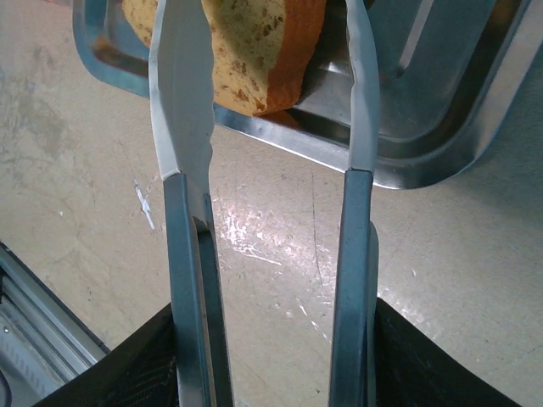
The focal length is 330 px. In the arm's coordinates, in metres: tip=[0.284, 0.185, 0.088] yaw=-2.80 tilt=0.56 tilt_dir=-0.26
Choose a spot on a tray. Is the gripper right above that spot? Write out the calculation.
Tray: at (455, 58)
Where the gripper would land: (353, 240)
Offset right in the image ≈ 0.039 m
Offset up in the image ≈ 0.081 m
Image right, in the arm's axes = (cos(yaw), sin(yaw)) = (cos(-2.80), sin(-2.80)) = (-0.942, -0.335)
Image up, in the arm's axes = (-sin(yaw), cos(yaw)) = (0.335, -0.942)
Move = offset right * image right + offset up * image up = 0.039 * (-0.942, -0.335) + 0.081 * (0.335, -0.942) = (-0.010, -0.089) m
Goal = tip + move = (0.284, 0.185) + (-0.010, -0.089) = (0.274, 0.096) m
Length of the move = sqrt((-0.010)^2 + (-0.089)^2) = 0.090 m
Lined up (within 0.02 m)? 0.090 >= 0.02, so no
